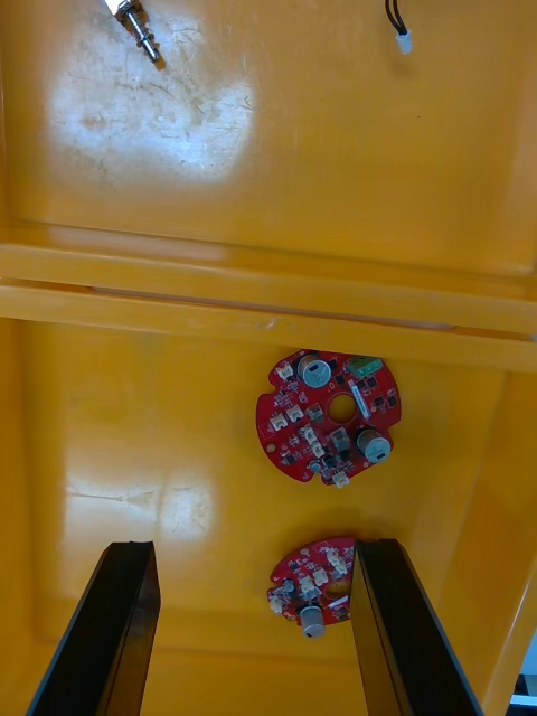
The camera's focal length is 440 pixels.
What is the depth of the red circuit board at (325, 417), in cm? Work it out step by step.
Physical span ≈ 8.8 cm
Edges: (256, 410), (393, 424)
Span in pixels = √((393 - 256)² + (424 - 410)²) = 138 px
Depth = focal length × physical span / span in pixels = 440 × 8.8 / 138 = 28.1 cm
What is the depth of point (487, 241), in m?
0.25
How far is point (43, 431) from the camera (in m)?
0.28
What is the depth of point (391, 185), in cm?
23.9
